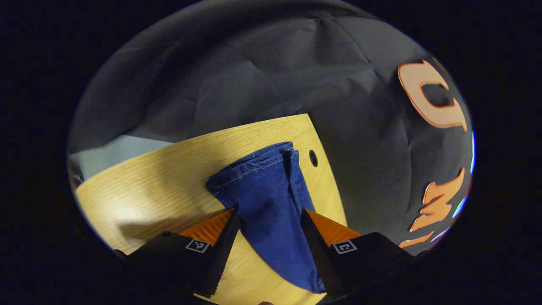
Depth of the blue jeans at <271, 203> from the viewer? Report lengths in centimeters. 19.1 centimeters.
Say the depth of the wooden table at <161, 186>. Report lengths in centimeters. 9.6 centimeters.
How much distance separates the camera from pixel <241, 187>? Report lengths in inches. 6.6 inches.
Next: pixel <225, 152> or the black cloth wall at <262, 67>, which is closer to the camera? Pixel <225, 152>.
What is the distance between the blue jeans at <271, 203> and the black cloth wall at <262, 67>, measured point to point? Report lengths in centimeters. 51.5 centimeters.
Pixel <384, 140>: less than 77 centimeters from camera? Yes.
